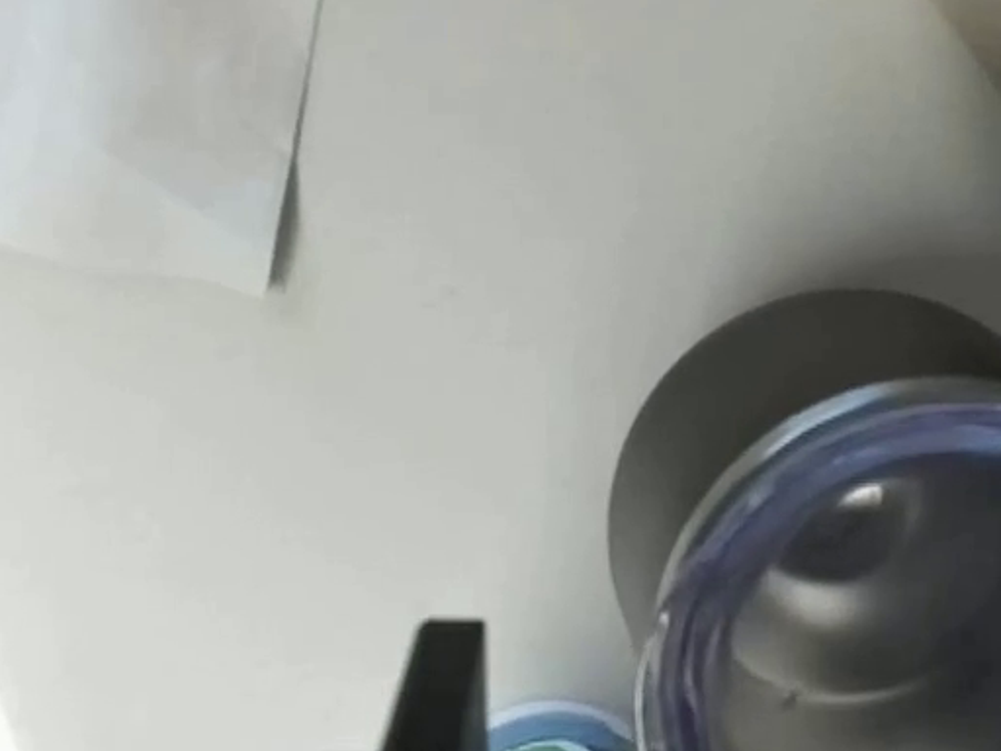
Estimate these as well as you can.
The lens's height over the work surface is 304 millimetres.
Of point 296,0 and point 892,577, point 296,0 is lower.
